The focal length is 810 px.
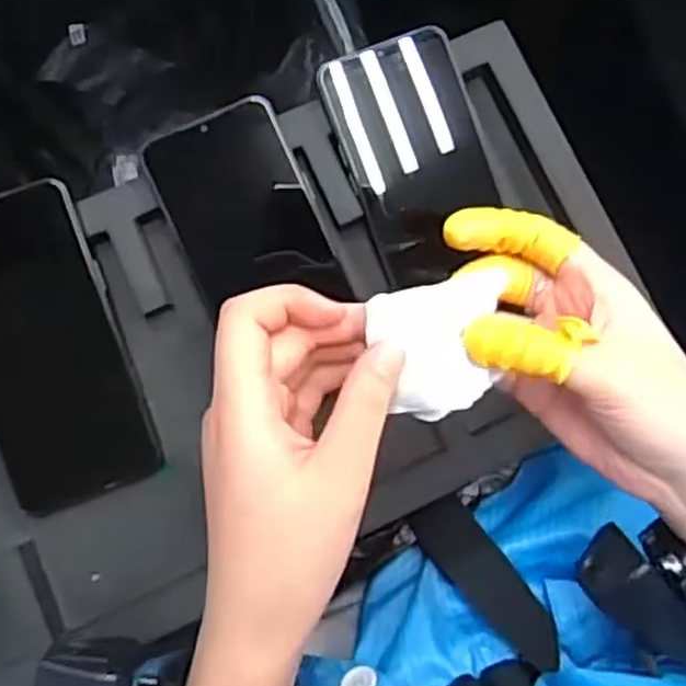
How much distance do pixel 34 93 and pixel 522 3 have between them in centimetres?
56.5

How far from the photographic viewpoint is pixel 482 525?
49.1 cm

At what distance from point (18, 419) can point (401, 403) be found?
0.758 feet

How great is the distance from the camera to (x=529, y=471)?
0.493m

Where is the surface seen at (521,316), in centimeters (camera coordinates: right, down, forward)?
(7.9, -1.4, 35.6)

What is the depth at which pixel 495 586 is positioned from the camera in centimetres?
45.8

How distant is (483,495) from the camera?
19.62 inches

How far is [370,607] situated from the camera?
49.8 cm

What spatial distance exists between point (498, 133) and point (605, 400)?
211mm

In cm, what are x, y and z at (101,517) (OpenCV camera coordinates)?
(-12.9, 8.9, 46.1)

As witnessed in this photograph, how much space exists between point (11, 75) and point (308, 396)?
0.401 meters

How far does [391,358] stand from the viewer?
312 mm

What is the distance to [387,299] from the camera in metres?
0.311

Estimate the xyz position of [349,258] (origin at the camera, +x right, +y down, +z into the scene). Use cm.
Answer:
(0.4, -5.0, 45.3)

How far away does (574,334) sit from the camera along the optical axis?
299 mm

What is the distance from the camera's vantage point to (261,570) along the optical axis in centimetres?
28.4
